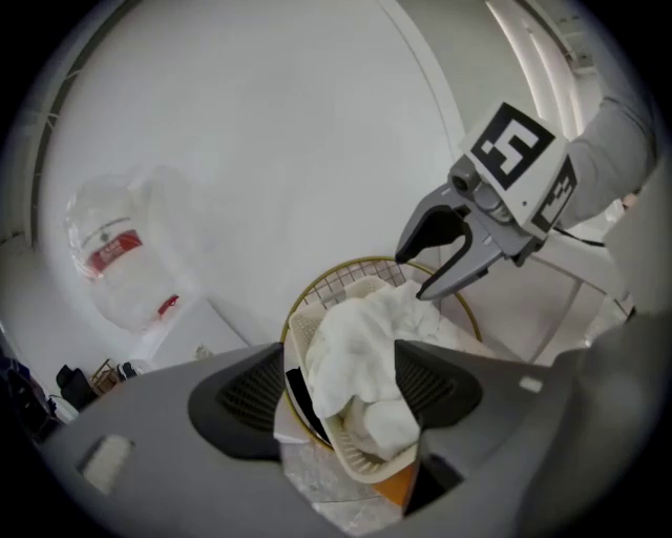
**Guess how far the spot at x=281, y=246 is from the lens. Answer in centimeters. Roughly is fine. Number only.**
44

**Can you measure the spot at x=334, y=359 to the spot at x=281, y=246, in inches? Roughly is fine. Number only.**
13

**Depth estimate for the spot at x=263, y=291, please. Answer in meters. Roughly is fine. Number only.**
0.48

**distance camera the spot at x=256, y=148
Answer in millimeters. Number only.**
321

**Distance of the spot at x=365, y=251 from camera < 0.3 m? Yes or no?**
No

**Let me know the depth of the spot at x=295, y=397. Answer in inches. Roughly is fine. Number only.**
12

